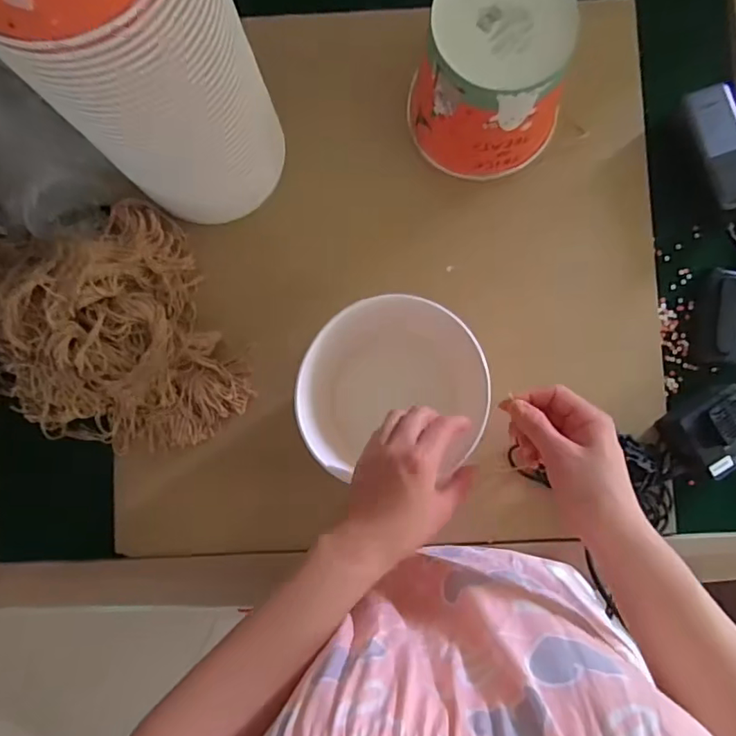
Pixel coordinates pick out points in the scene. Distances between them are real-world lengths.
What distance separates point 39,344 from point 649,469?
0.614 m

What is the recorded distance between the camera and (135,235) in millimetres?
575

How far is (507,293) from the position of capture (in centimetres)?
60.2

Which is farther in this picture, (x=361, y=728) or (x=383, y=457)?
(x=383, y=457)

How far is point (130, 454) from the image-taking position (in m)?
0.594

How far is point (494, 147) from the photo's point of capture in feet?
1.868

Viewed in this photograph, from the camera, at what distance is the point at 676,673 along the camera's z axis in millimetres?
341

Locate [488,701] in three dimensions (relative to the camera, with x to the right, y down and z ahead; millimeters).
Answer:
(66, 182, 289)

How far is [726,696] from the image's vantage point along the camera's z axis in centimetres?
32.2

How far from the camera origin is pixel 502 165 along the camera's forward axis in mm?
602

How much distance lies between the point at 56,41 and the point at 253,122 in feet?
0.708

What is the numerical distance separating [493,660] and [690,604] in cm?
13.7

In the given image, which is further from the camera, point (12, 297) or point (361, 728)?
point (12, 297)

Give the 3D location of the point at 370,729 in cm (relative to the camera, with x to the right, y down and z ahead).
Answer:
(0.1, 17.4, 25.7)

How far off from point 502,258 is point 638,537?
1.120 ft

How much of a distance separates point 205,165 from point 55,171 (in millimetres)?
178

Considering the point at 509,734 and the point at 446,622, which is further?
the point at 446,622

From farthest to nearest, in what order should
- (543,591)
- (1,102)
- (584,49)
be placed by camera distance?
(584,49) → (1,102) → (543,591)

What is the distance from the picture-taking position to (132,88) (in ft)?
1.362

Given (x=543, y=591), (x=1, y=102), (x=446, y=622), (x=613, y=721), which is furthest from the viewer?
(x=1, y=102)

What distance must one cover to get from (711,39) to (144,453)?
2.698ft

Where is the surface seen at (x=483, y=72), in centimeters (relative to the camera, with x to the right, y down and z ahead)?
(10.3, -25.8, 49.7)

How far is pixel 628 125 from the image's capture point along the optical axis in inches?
24.51
